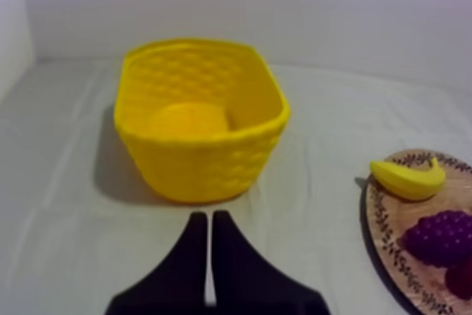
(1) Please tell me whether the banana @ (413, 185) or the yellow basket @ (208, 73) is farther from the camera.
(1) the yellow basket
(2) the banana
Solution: 1
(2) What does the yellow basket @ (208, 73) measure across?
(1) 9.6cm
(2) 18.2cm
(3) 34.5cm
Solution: 2
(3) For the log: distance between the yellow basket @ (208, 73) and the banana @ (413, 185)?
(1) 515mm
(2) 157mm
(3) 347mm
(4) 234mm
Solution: 3
